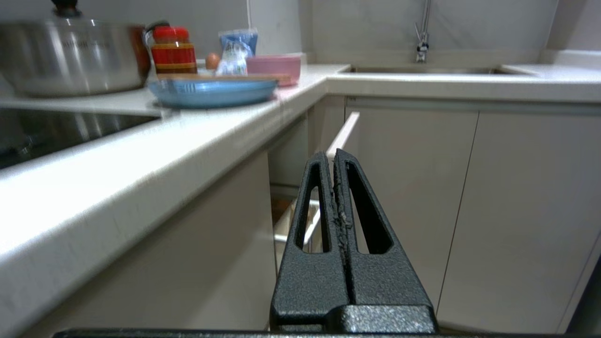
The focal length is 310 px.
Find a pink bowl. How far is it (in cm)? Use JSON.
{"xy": [270, 64], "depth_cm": 56.9}
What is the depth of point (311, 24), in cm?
119.1
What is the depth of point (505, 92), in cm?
66.4
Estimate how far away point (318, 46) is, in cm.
124.1
